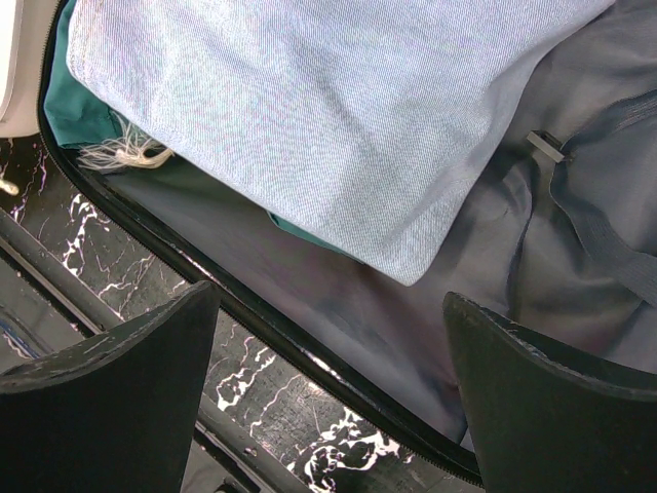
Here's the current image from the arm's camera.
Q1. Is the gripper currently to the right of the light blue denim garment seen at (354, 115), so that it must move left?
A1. No.

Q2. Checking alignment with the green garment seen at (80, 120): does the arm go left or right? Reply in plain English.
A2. Relative to my fingers, the green garment seen at (80, 120) is on my left.

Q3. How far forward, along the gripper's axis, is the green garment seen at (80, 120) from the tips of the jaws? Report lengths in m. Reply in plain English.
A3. The forward distance from the fingertips along the gripper's pointing direction to the green garment seen at (80, 120) is 0.156 meters.

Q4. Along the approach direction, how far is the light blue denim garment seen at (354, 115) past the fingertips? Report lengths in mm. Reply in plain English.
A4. Measured along the approach axis, the fingertips are short of the light blue denim garment seen at (354, 115) by 120 millimeters.

